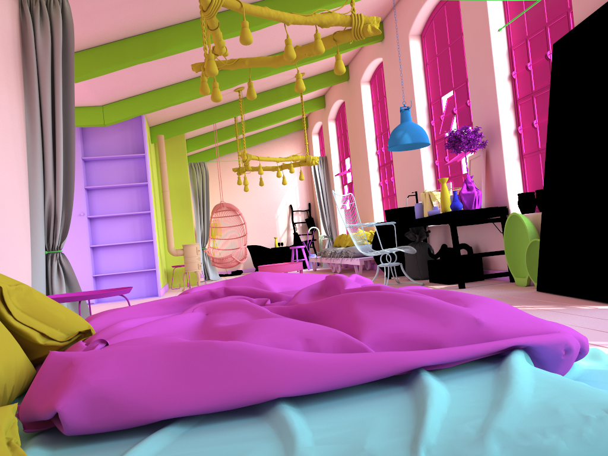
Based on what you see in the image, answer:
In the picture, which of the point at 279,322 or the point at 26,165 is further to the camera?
the point at 26,165

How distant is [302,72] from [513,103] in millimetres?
5026

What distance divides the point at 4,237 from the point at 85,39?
3061mm

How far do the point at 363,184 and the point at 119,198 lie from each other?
14.9 feet

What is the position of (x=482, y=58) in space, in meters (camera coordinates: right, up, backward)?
(2.00, 1.96, -5.89)

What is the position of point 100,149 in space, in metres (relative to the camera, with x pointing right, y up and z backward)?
(-3.36, 1.39, -8.67)

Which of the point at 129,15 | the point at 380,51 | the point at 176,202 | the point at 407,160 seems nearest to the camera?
the point at 129,15

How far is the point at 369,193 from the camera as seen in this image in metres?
10.1

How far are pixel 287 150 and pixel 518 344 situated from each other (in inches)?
528

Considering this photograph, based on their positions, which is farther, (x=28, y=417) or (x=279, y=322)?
(x=279, y=322)

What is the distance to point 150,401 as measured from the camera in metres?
1.19

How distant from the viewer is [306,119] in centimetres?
1457

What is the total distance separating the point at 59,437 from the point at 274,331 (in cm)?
57

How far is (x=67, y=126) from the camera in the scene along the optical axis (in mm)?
4140

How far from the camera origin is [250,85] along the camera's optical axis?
5.12 meters

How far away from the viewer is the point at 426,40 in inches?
301

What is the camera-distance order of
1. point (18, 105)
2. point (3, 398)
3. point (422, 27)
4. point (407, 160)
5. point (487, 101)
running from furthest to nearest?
point (407, 160), point (422, 27), point (487, 101), point (18, 105), point (3, 398)

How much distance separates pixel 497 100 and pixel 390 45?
3208 mm

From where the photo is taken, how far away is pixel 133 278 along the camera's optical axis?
869cm

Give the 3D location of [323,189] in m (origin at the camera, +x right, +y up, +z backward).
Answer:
(0.48, 1.08, -12.76)

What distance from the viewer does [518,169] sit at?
5.70 metres

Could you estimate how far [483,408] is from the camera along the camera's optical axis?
1.19m

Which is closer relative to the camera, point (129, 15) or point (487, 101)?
point (129, 15)
